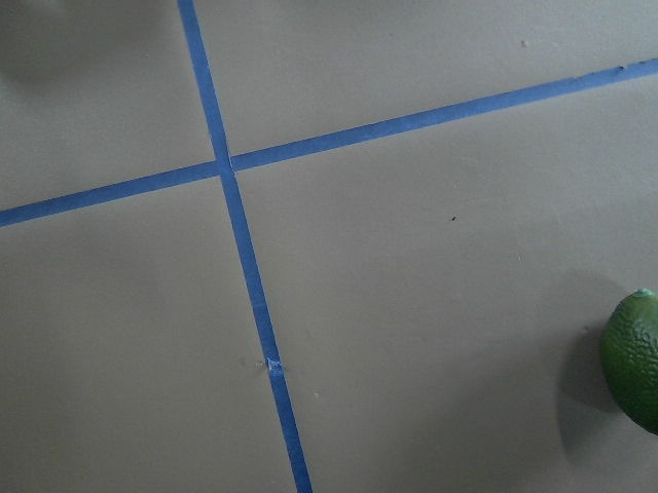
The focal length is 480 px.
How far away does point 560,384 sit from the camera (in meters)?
0.314

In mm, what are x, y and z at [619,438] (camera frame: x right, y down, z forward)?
(193, 126, 316)

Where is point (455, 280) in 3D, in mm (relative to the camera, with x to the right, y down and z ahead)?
(82, 21, 311)

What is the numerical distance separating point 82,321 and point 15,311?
4.4cm

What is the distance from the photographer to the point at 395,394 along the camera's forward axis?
31.3cm

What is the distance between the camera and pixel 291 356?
311 millimetres

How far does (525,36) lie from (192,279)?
0.265 metres

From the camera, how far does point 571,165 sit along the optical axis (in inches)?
12.16

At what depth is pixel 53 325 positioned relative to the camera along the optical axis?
30.8cm

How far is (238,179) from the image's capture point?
30.6 centimetres

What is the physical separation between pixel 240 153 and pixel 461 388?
0.210m

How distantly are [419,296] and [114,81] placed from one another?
238 mm

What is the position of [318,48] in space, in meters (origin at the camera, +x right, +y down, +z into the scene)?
(-0.007, -0.128, 0.304)

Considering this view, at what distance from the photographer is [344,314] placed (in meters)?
0.311

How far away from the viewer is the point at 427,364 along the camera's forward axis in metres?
0.313

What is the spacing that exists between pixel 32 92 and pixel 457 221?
28.3 centimetres

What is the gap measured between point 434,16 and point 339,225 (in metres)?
0.146

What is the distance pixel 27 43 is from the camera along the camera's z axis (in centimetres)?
30.1
